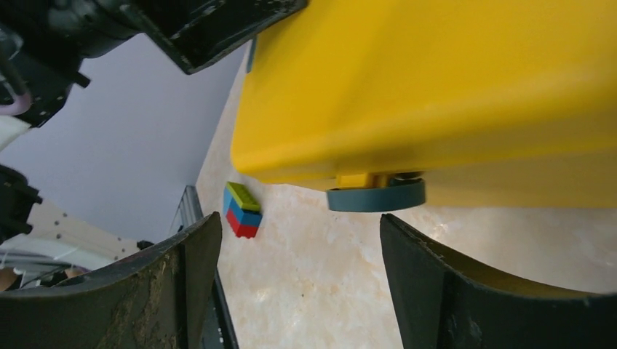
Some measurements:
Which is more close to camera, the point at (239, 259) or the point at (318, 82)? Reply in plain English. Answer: Between the point at (239, 259) and the point at (318, 82), the one more in the foreground is the point at (318, 82).
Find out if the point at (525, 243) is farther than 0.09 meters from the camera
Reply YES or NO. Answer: YES.
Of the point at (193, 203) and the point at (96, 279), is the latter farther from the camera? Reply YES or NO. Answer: NO.
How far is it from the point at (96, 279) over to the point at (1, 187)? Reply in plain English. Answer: The distance separating the point at (96, 279) and the point at (1, 187) is roughly 0.457 meters.
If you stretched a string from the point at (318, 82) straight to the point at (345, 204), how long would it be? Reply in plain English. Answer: Taking depth into account, the point at (318, 82) and the point at (345, 204) are 0.055 meters apart.
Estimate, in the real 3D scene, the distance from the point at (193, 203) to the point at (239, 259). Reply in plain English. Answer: As the crow flies, the point at (193, 203) to the point at (239, 259) is 0.374 meters.
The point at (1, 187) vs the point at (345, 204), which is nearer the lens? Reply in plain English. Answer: Looking at the point at (1, 187) and the point at (345, 204), what sits nearer the lens is the point at (345, 204).
